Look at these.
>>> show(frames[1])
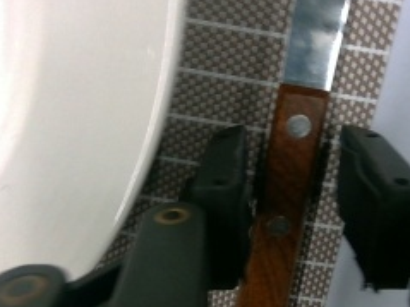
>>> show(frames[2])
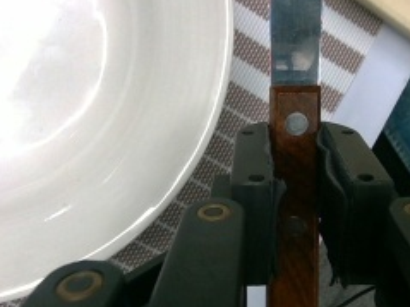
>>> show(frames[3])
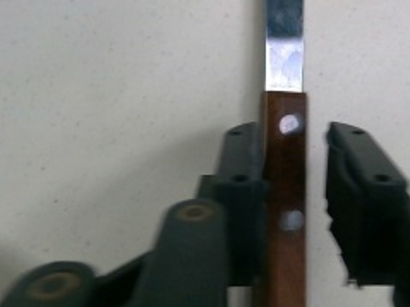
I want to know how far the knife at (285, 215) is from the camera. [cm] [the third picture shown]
9.6 centimetres
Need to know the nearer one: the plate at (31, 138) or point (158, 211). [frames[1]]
point (158, 211)
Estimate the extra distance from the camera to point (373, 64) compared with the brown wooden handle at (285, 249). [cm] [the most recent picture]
2.5 centimetres
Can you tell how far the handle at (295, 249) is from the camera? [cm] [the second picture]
9.9 centimetres
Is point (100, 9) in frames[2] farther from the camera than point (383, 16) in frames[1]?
yes
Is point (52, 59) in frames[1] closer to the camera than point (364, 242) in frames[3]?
no
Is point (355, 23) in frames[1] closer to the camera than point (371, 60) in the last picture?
yes
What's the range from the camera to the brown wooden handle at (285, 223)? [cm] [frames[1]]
10.2 centimetres
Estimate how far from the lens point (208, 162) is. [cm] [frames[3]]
11.0 centimetres
